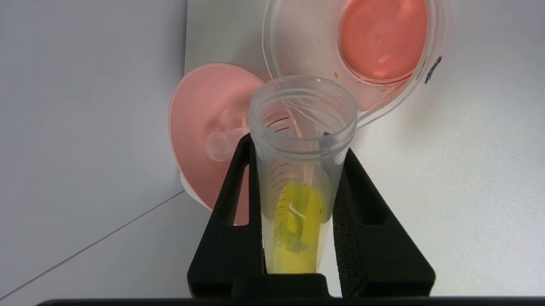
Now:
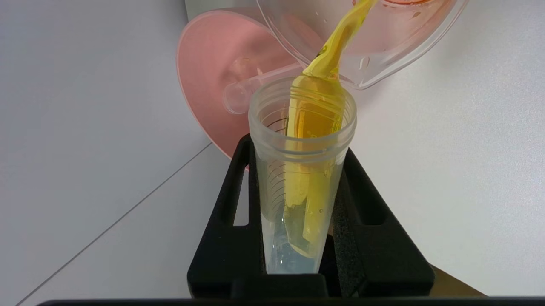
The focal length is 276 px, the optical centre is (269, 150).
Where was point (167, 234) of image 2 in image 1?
[113, 291]
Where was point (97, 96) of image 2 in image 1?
[81, 126]
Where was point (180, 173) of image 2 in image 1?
[144, 220]
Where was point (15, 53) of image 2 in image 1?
[15, 71]
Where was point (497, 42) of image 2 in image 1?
[445, 119]
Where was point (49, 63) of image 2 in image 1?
[44, 86]
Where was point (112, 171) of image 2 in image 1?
[73, 206]
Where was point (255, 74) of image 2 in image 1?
[240, 126]
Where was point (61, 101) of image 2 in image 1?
[43, 124]
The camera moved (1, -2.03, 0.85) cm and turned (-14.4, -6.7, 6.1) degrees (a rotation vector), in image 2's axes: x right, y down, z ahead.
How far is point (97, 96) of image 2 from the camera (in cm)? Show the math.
In image 1: (81, 126)
Lens distortion: small
Without the rotation = (81, 126) rotated by (14.4, 6.7, -6.1) degrees = (113, 76)
Shift in y = 76 - 96 = -20 px
Pixels from centre = 76 - 150 = -74 px
Depth = (focal length × move down - pixels from centre × move ahead) / shift = (276 × (-2.03) - (-74) × 0.85) / (-20) = (-560.28 - (-62.9)) / (-20) = -497.38 / (-20) = 24.9 cm
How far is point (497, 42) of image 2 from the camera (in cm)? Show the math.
In image 1: (445, 119)
Lens distortion: small
Without the rotation = (445, 119) rotated by (14.4, 6.7, -6.1) degrees = (501, 14)
Shift in y = 14 - 42 = -28 px
Pixels from centre = 14 - 150 = -136 px
Depth = (focal length × move down - pixels from centre × move ahead) / shift = (276 × (-2.03) - (-136) × 0.85) / (-28) = (-560.28 - (-115.6)) / (-28) = -444.68 / (-28) = 15.9 cm
